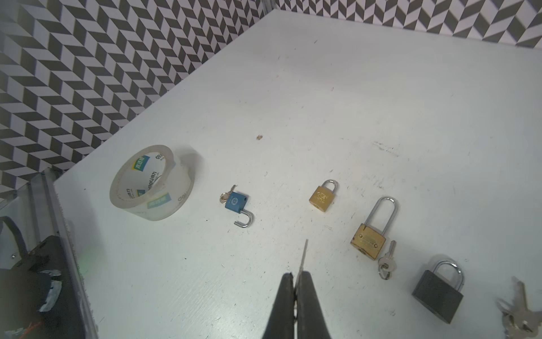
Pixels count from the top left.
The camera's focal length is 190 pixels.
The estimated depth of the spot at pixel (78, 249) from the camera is 30 centimeters.
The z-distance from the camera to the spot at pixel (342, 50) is 41 centimeters.
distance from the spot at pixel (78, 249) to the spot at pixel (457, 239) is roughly 53 centimeters
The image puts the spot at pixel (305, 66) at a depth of 41 centimeters.
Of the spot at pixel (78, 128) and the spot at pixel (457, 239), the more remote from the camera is the spot at pixel (78, 128).
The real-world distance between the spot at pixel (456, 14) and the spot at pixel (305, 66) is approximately 29 centimeters.
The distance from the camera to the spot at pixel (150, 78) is 50 centimeters.
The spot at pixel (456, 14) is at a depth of 36 centimeters.
